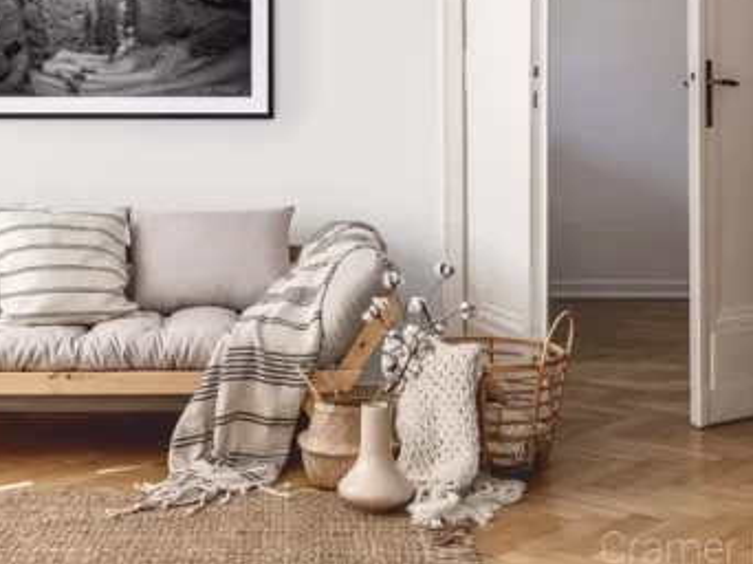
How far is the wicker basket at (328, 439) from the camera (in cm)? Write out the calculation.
Endpoints: (328, 401), (328, 489)
True span ~ 24.1 cm
Span in pixels = 489 - 401 = 88 px
Focal length ~ 1280 px
Depth = focal length * true span / span in pixels = 1280 * 24.1 / 88 = 350.5 cm
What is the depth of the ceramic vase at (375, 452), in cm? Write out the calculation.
Endpoints: (375, 400), (375, 512)
True span ~ 28.6 cm
Span in pixels = 512 - 400 = 112 px
Depth = focal length * true span / span in pixels = 1280 * 28.6 / 112 = 326.9 cm
